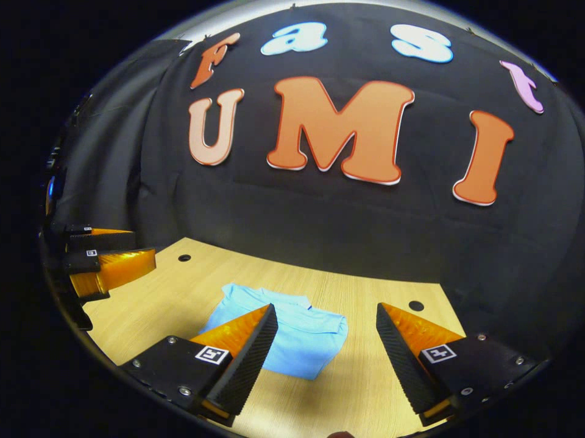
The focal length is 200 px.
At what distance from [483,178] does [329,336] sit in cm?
60.3

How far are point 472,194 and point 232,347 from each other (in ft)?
1.95

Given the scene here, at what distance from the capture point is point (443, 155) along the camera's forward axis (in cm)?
34.8

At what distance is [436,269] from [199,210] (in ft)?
2.91

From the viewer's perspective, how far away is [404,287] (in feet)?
1.77

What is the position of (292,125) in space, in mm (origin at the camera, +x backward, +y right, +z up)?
(-456, -10, 275)

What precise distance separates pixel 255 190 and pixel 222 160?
0.544 feet

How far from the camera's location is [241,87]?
18.04 inches

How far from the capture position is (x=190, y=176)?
647 mm

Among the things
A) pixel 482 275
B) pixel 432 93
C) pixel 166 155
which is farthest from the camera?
pixel 166 155

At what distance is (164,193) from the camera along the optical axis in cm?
66.4

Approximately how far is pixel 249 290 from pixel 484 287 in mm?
790

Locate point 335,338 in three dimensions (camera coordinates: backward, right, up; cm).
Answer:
(-35.5, 8.5, -30.6)

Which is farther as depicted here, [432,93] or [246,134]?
[246,134]

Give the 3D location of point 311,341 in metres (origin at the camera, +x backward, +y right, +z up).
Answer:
(-0.343, 0.029, -0.300)

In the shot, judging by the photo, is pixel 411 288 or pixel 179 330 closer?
pixel 179 330

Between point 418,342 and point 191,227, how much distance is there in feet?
2.80

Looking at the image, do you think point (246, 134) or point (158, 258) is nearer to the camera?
point (246, 134)

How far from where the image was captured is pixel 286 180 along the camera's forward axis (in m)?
0.53

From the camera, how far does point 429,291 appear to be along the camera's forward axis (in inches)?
19.83

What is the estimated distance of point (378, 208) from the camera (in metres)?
0.47

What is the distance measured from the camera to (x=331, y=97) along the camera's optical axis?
390 millimetres

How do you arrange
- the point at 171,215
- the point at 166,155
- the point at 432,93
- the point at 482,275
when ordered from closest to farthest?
the point at 432,93 < the point at 482,275 < the point at 166,155 < the point at 171,215
